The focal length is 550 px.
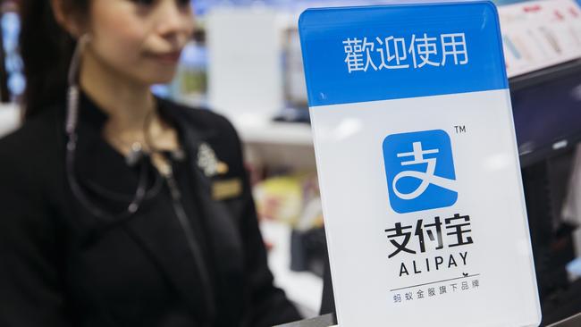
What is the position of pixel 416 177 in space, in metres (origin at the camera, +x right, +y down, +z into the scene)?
(0.10, 0.01, 0.43)

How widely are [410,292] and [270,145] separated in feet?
6.94

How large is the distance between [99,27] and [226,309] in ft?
2.11

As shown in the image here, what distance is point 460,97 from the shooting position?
0.45 meters

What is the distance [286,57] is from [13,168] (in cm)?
167

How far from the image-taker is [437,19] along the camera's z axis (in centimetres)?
45

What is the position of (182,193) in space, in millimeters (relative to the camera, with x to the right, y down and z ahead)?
(-233, 65, 1196)

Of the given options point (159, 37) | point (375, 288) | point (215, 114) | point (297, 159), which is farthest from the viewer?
point (297, 159)

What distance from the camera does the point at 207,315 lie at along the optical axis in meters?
1.15

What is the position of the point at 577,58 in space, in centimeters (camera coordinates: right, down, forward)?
(32, -12, 61)

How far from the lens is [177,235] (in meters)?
1.14

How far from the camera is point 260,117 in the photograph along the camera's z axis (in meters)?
2.54

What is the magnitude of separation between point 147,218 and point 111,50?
1.11 ft

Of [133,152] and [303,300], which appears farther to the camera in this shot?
[303,300]

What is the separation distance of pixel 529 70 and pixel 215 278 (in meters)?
0.82

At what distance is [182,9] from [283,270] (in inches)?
40.1

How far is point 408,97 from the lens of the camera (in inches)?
17.3

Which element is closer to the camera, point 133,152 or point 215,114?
point 133,152

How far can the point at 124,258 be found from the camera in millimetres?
1077

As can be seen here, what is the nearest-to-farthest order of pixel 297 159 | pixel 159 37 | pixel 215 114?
1. pixel 159 37
2. pixel 215 114
3. pixel 297 159

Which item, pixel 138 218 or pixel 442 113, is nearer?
pixel 442 113

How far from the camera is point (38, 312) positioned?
1009 millimetres

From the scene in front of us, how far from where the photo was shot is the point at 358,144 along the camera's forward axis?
423mm
